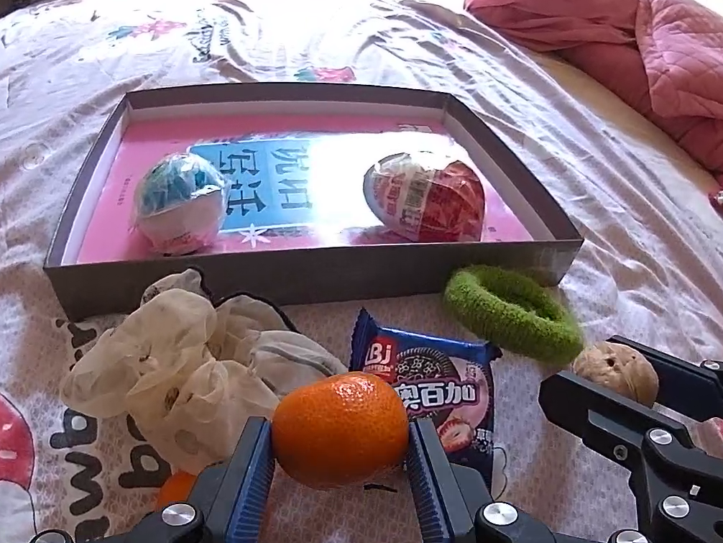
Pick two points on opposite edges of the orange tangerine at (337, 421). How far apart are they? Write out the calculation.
Physical span ≈ 2.8 cm
Edges: (328, 377), (351, 484)
Apparent span = sqrt((351 - 328)^2 + (484 - 377)^2) = 109 px
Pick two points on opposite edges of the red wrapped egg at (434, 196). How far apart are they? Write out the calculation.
Physical span ≈ 6.9 cm
Edges: (364, 196), (484, 196)
Apparent span = 484 - 364 = 120 px
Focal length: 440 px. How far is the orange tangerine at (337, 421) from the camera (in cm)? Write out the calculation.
Depth = focal length * physical span / apparent span = 440 * 2.8 / 109 = 11.3 cm
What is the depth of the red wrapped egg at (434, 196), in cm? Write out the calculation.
Depth = focal length * physical span / apparent span = 440 * 6.9 / 120 = 25.3 cm
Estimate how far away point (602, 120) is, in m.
0.530
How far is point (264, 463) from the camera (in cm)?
10.2
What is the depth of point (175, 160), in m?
0.194
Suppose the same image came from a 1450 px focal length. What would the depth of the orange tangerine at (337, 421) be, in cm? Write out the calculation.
Depth = focal length * physical span / apparent span = 1450 * 2.8 / 109 = 37.2 cm
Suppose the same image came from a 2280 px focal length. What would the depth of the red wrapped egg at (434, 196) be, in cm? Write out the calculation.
Depth = focal length * physical span / apparent span = 2280 * 6.9 / 120 = 131.1 cm
